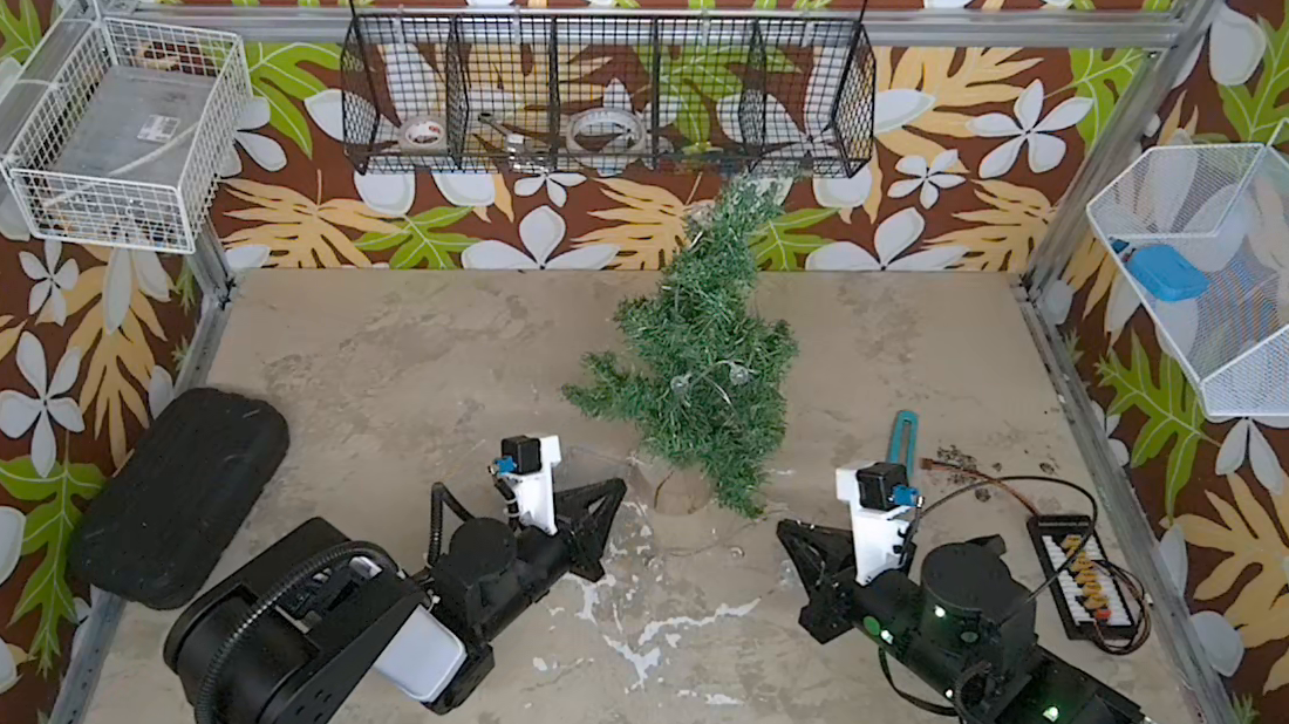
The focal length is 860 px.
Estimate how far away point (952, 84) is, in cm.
103.1
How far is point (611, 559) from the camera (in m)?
0.961
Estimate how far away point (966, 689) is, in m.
0.611
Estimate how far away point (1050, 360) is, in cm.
118.0
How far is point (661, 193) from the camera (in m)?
1.144
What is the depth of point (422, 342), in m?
1.167
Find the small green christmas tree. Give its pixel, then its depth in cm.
(698, 381), 78.4 cm
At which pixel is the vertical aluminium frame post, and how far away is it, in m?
(1168, 61), 0.977 m
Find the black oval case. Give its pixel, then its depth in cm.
(164, 520), 91.1 cm
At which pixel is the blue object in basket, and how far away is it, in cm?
(1163, 268), 88.1 cm
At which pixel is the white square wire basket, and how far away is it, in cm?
(124, 130), 87.5 cm
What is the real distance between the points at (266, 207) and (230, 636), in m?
0.838
